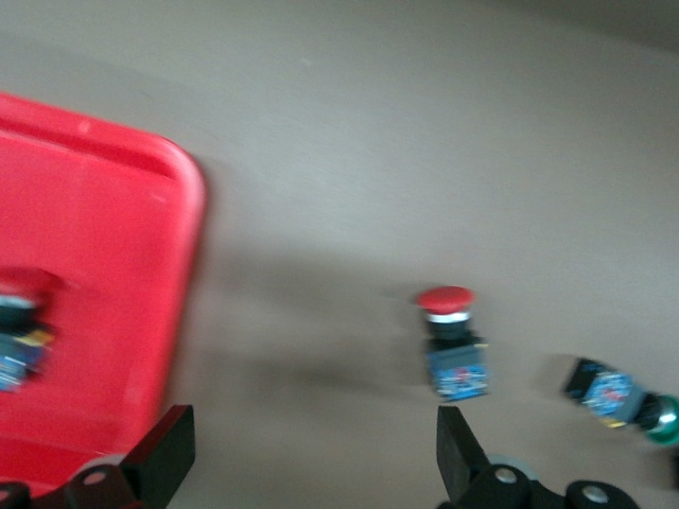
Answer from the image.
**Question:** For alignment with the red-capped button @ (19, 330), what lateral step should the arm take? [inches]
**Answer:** Left: 8.2 inches

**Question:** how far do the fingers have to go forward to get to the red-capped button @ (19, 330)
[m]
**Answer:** 0.110 metres

